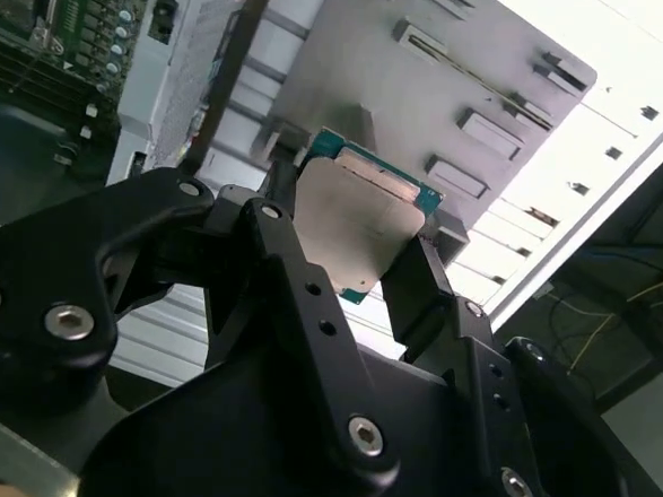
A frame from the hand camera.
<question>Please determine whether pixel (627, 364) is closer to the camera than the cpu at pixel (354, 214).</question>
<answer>No</answer>
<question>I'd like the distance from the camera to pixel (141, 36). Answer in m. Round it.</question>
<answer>About 0.20 m</answer>
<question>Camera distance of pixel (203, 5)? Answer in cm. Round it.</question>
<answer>About 21 cm</answer>
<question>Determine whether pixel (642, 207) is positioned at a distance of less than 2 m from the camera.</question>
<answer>Yes</answer>
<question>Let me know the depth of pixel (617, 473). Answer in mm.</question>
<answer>About 87 mm</answer>
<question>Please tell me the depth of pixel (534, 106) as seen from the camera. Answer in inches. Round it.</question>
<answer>About 14 in</answer>
